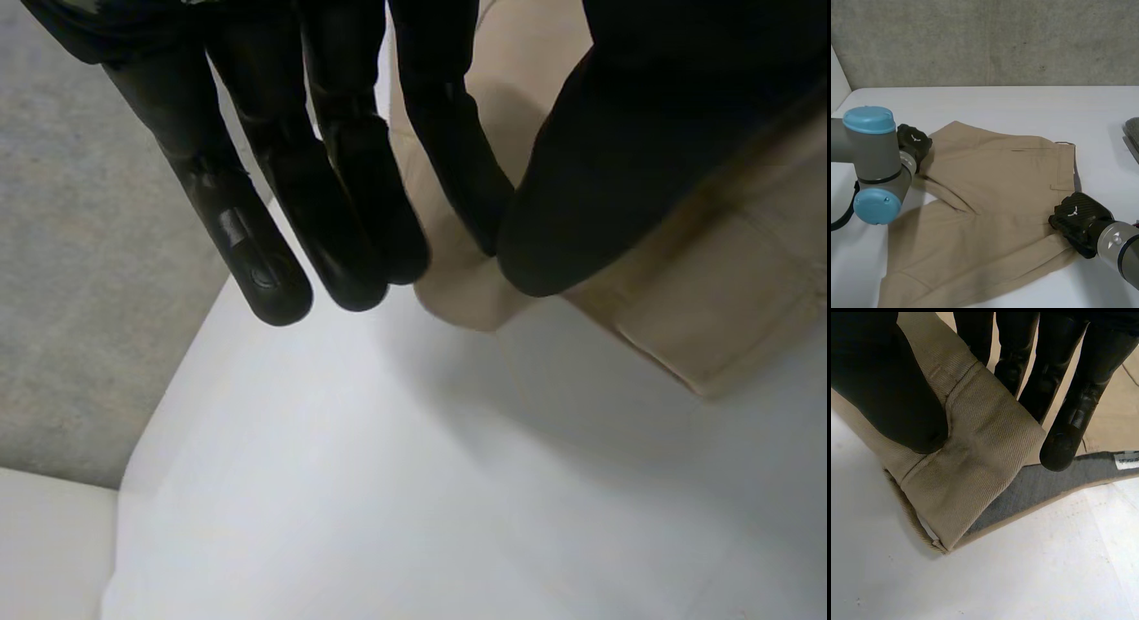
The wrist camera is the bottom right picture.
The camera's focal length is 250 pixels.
Checking: how far is the small white label seen at 1137,459 from my camera right now? Give it in centimeters. Return JSON.
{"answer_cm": 29.2}
Is the camera more than 24 centimetres away from pixel 914,533? Return JSON.
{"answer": false}
What's the length of the vector from the small white label seen at 1137,459 to pixel 914,533? Give it in centimeters. Return JSON.
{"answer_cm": 26.4}
